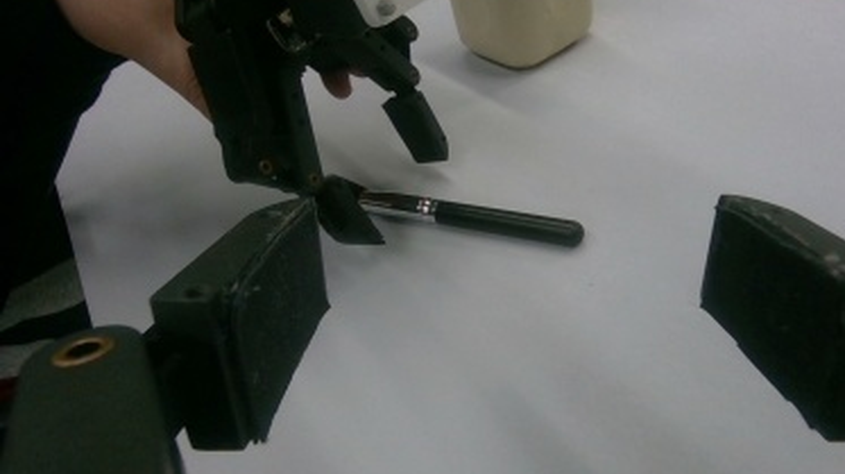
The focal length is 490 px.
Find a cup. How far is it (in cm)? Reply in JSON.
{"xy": [522, 10], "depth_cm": 31.1}
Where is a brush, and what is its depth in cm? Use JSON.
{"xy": [499, 216], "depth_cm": 24.0}
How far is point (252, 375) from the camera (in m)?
0.072
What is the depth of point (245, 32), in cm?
17.4
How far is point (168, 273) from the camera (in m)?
0.275
